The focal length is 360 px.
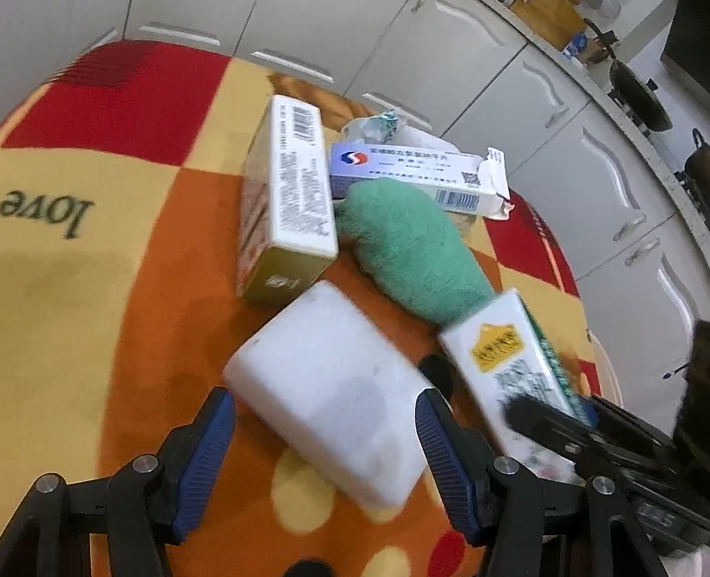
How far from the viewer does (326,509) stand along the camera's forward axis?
130 millimetres

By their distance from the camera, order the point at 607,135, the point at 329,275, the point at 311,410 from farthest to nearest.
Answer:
the point at 607,135 → the point at 329,275 → the point at 311,410

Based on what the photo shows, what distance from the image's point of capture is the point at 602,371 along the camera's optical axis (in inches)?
21.13

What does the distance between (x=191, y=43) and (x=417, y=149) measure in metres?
1.257

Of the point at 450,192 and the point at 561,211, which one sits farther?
the point at 561,211

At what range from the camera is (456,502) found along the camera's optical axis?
0.240ft

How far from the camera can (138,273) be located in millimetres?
141

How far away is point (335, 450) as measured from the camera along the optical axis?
0.120 metres

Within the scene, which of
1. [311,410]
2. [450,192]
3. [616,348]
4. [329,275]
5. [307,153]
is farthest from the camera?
[616,348]

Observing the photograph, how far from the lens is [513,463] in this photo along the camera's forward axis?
0.247 feet

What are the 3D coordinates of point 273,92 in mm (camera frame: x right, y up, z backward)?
(-66, 168, -265)

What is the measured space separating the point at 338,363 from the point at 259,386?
3.3 cm

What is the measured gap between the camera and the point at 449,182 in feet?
0.706

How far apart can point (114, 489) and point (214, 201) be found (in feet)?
0.518

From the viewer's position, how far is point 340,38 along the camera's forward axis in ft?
3.444

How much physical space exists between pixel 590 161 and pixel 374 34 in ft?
2.721

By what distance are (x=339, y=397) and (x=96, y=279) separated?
0.118 meters

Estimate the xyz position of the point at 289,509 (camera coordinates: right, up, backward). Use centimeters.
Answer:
(-2.5, -9.0, -12.3)

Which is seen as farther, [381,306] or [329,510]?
[381,306]

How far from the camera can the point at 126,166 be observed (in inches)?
6.38

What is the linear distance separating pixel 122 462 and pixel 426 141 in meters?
0.267

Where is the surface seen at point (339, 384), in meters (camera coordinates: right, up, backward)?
(-0.006, -0.037, -0.132)

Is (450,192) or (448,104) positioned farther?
(448,104)
